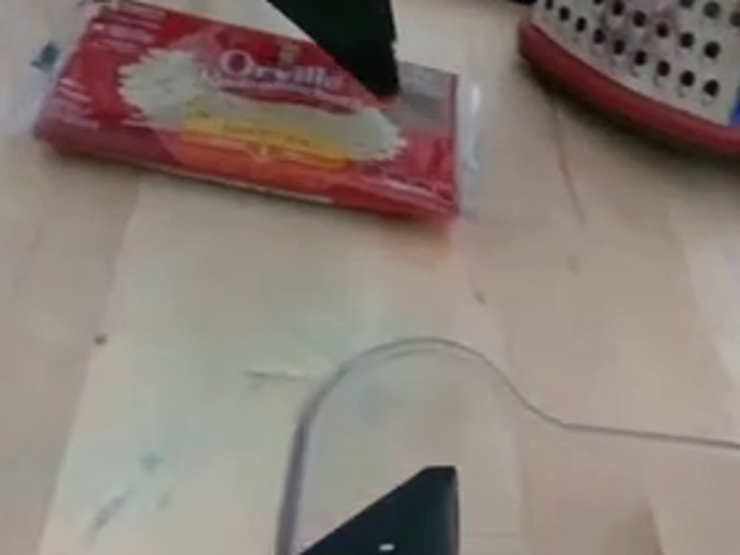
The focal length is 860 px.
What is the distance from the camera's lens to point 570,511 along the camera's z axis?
0.27m

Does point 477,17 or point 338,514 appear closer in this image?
point 338,514

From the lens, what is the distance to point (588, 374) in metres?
0.32

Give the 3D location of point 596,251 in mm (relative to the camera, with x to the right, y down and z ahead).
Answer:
(101, -12, 372)

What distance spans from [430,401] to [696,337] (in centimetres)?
12.8

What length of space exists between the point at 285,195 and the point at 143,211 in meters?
0.05

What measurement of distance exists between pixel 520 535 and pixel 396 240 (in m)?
0.14

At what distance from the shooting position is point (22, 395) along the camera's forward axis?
27.2cm

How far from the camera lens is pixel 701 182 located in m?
0.43

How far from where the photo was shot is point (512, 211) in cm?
38.0

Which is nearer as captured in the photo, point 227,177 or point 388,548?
point 388,548

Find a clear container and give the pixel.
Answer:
[470,390]

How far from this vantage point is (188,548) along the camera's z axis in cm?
24.5

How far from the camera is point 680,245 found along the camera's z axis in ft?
1.27

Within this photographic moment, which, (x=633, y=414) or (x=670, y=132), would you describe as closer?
(x=633, y=414)

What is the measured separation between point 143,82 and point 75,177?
0.160 ft

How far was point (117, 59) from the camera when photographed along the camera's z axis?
1.219 feet

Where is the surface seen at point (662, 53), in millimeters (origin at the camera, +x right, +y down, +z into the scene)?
(140, -108, 400)
